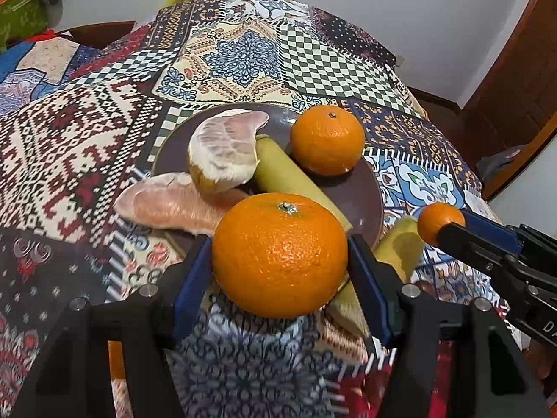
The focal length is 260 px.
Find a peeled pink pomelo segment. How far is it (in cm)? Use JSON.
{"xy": [222, 154], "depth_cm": 16.4}
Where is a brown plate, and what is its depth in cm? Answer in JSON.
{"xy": [354, 193], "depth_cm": 23.2}
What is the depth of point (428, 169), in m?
0.306
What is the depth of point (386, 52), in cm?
58.8
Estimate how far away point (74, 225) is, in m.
0.141
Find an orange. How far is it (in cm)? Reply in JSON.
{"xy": [279, 248], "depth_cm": 9.7}
